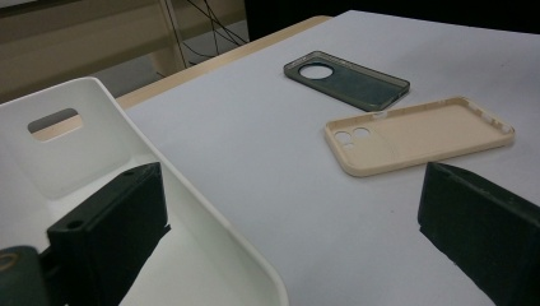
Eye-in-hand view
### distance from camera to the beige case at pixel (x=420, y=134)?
approx. 29.0 centimetres

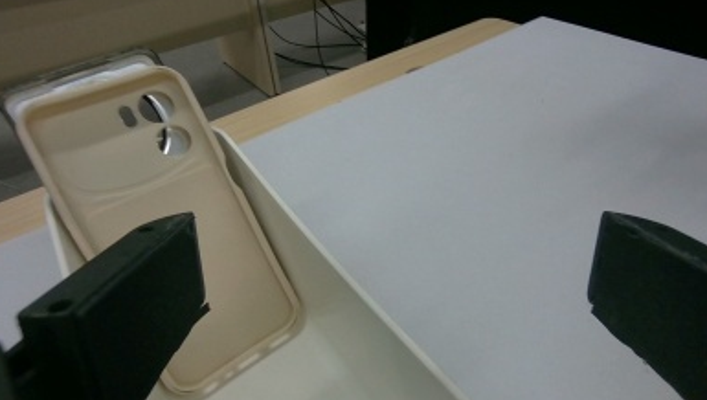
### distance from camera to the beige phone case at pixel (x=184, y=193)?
approx. 22.6 centimetres

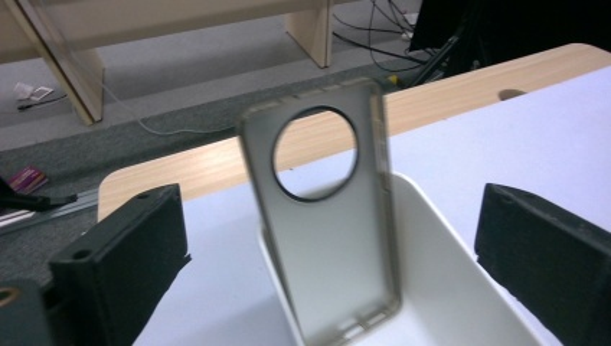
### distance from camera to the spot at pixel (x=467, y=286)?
approx. 15.7 centimetres

